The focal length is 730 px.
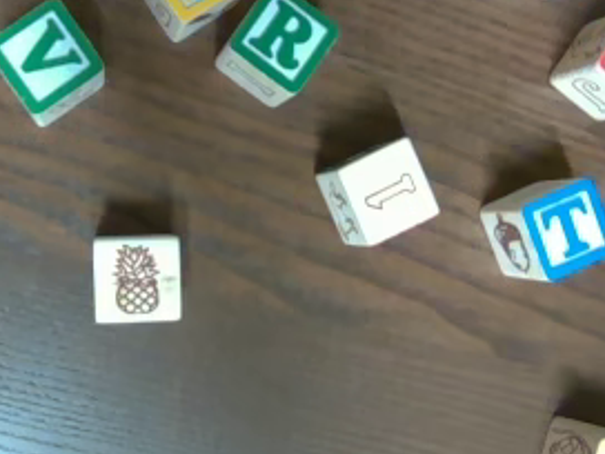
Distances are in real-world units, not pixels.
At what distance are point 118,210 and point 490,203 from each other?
14.9 cm

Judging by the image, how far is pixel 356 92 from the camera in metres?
0.30

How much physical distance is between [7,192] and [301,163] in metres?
0.12

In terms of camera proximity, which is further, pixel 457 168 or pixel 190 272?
pixel 457 168

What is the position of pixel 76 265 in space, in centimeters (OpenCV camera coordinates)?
(-8.7, 1.5, 26.8)

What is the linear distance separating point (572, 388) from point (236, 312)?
0.15m

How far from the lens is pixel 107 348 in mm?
272

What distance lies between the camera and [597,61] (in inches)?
11.61

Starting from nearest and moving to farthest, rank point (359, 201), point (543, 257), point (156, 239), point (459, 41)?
point (156, 239) < point (359, 201) < point (543, 257) < point (459, 41)

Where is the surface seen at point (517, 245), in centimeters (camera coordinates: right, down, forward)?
(8.0, 0.8, 29.7)

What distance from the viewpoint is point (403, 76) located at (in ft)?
1.00

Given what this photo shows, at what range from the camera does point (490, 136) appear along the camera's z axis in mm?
315

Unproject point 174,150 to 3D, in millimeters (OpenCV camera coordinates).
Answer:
(-50, -30, 279)

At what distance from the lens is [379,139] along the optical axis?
302 millimetres

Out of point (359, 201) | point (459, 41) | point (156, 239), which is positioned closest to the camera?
point (156, 239)

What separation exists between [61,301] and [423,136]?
0.519 ft

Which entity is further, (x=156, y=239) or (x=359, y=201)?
(x=359, y=201)

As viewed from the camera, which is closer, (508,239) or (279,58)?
(279,58)

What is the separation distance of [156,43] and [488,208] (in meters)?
0.15

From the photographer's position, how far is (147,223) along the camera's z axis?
0.28 m

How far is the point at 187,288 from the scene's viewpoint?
0.920 ft

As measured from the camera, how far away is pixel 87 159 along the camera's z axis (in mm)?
269

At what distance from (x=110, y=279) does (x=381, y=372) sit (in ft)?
0.40
